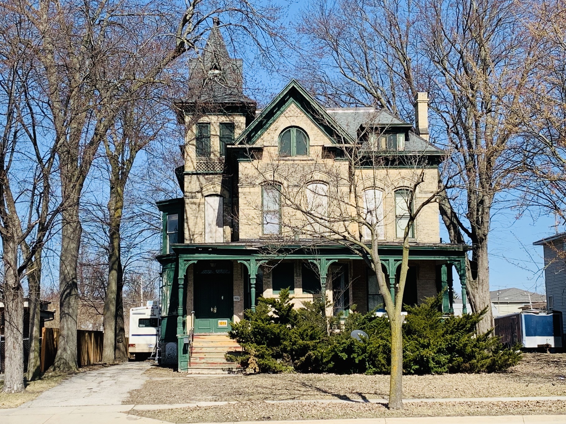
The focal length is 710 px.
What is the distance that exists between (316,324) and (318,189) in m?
6.78

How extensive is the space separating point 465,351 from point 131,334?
2272cm

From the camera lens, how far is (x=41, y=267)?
70.2 ft

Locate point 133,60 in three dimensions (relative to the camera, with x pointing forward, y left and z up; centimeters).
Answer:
(2185, 463, 467)

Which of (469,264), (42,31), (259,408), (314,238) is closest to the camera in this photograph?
(259,408)

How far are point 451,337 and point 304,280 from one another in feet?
25.4

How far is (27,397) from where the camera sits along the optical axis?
18.3 meters

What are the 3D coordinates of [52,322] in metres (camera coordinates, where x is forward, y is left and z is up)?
(71.71, 23.26, -11.18)

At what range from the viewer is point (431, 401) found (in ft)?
51.9

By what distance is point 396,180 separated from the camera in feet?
96.4

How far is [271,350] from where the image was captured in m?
23.0

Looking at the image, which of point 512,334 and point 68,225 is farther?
point 512,334

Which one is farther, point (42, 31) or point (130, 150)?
point (130, 150)

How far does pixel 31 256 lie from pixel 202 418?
750 centimetres

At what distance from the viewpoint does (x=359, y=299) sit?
2957cm

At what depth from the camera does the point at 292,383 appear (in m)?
20.0

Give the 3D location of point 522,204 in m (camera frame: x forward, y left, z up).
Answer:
(20.76, -6.98, 0.22)

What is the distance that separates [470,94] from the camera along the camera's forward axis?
2691 cm

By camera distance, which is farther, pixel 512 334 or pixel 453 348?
pixel 512 334

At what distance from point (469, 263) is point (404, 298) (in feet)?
10.6

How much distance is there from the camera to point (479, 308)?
30.5m

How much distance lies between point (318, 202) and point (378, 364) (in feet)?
25.7

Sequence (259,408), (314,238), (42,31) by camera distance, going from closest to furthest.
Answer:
(259,408) → (42,31) → (314,238)
